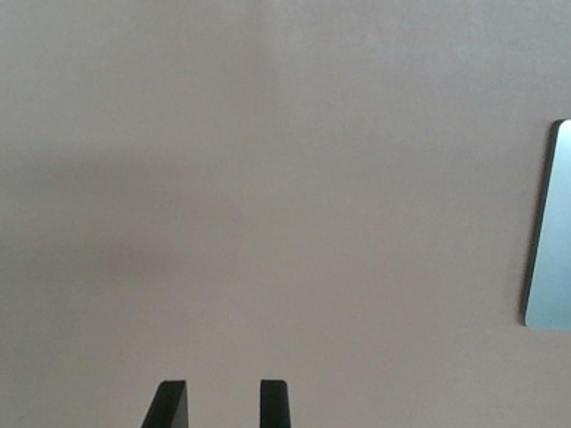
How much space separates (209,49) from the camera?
527 mm

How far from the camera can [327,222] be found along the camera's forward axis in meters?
0.568

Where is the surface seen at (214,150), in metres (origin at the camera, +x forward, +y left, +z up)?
(0.550, 0.070, 0.062)

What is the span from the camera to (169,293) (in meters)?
0.584

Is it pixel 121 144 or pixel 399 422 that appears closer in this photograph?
pixel 121 144

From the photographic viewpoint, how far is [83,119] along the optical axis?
54.1cm

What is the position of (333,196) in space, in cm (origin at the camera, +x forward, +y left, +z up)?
(56.2, -4.6, 1.8)

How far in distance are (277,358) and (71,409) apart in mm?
234

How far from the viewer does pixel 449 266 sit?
0.580 m

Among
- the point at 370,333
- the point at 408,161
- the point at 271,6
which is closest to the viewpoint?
the point at 271,6

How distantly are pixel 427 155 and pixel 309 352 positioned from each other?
23.5 cm

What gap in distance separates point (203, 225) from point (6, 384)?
0.285m

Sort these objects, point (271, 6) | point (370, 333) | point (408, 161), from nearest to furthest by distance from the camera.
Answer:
point (271, 6) → point (408, 161) → point (370, 333)

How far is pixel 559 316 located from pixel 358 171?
0.254 meters

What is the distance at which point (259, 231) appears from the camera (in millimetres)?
569

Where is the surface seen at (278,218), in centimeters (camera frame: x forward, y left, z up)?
(56.7, 0.7, -0.4)

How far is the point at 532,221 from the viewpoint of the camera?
0.569m

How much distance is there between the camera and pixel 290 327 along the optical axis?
594 mm

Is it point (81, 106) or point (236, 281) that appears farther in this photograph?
point (236, 281)

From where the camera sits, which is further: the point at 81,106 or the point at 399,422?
the point at 399,422

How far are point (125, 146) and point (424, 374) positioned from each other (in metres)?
0.386

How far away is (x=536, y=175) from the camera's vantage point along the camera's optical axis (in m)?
0.559

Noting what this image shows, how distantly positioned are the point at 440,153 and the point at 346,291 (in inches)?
6.52
